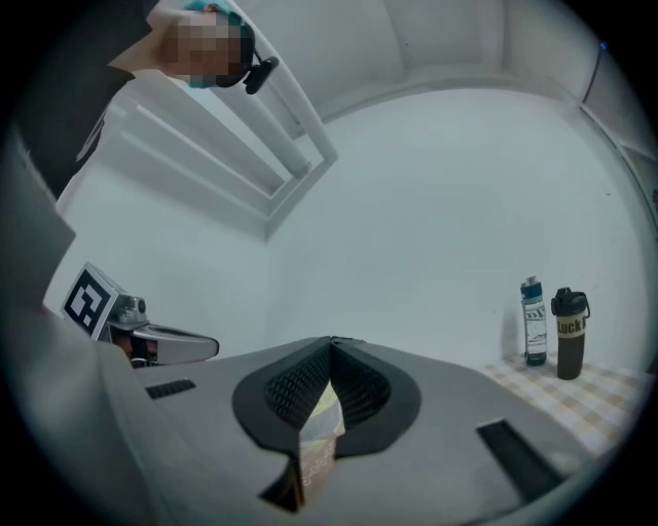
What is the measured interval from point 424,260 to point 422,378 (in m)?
0.573

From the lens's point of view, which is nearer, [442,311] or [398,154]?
[442,311]

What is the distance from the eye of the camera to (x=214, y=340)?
0.163m

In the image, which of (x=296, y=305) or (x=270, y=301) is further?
(x=270, y=301)

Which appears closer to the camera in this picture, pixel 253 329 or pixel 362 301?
pixel 362 301

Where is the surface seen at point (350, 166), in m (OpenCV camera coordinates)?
(0.107, -0.526, 0.788)

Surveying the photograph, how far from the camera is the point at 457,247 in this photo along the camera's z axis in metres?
0.482

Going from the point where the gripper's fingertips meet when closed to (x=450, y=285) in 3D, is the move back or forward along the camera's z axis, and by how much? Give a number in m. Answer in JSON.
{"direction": "forward", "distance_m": 0.359}

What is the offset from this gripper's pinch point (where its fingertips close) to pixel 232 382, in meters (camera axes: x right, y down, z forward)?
(-0.029, -0.008, -0.064)

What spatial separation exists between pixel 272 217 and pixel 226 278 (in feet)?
1.614

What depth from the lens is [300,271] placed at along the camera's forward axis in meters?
0.751

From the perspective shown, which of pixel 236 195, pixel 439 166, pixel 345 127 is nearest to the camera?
pixel 439 166

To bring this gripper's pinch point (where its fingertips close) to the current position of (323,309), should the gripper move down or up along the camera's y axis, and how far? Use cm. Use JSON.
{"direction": "down", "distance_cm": 15.9}

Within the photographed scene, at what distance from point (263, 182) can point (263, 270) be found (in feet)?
2.011

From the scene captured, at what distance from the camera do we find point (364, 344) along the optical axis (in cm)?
9.3

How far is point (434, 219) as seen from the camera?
541 mm

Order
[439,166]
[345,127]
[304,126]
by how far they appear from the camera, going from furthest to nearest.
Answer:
1. [345,127]
2. [304,126]
3. [439,166]

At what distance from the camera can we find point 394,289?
550mm

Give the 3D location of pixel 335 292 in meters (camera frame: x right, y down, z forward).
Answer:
(0.020, 0.134, 0.647)

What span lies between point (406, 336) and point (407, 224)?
0.430m

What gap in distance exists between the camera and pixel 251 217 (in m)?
0.851

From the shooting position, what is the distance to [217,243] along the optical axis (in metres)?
0.633

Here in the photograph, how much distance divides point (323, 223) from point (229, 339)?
70.4 cm

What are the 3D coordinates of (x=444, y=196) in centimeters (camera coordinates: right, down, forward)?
(47.7, -26.9, 53.9)

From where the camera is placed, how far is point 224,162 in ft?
2.389

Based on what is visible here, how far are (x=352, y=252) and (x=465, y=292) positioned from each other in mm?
463

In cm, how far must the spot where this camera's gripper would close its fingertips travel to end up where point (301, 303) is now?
62.9
